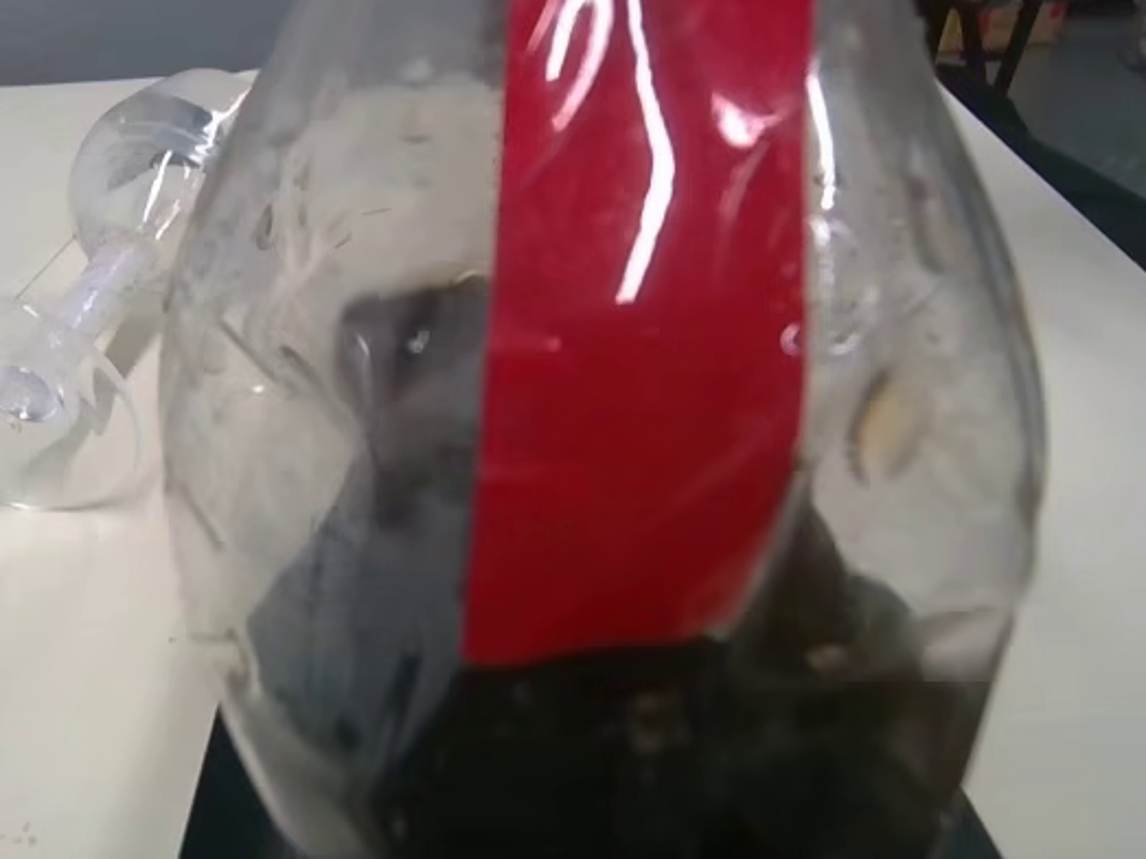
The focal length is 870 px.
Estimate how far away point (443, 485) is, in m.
0.068
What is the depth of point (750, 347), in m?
0.054
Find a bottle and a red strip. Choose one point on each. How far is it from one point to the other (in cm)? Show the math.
Bottle: at (603, 426), depth ≈ 5.3 cm
Red strip: at (647, 367), depth ≈ 5.2 cm
Difference in the image plane ≈ 0.4 cm
Depth difference = 5.3 - 5.2 = 0.1 cm
Straight-line distance = sqrt(difference in the image plane^2 + depth difference^2) = sqrt(0.4^2 + 0.1^2) = 0.4 cm
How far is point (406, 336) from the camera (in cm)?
8.4
